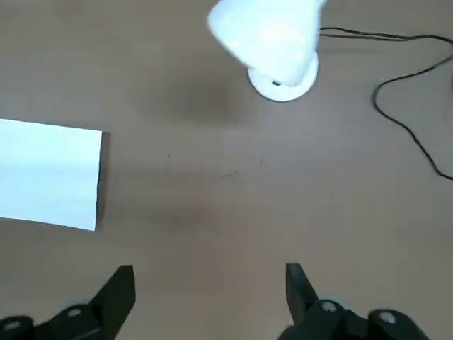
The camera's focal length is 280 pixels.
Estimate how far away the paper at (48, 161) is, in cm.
59.1
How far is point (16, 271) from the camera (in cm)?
59.2
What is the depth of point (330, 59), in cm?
54.6
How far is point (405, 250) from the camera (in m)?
0.57
